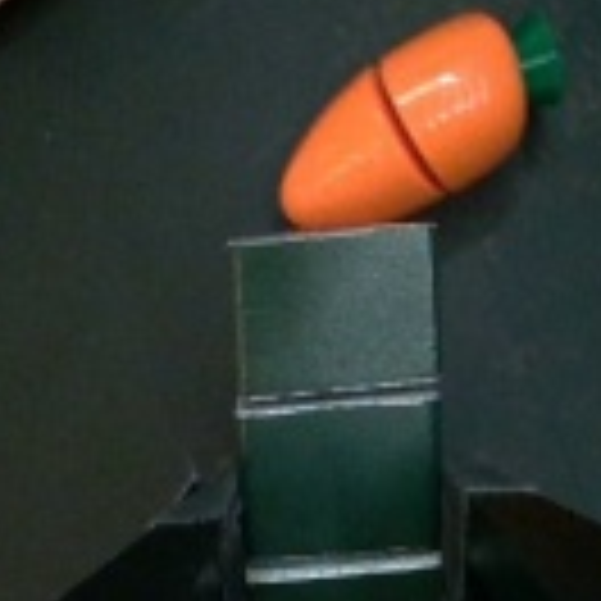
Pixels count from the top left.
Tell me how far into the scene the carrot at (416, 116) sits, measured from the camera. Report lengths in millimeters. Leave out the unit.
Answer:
201
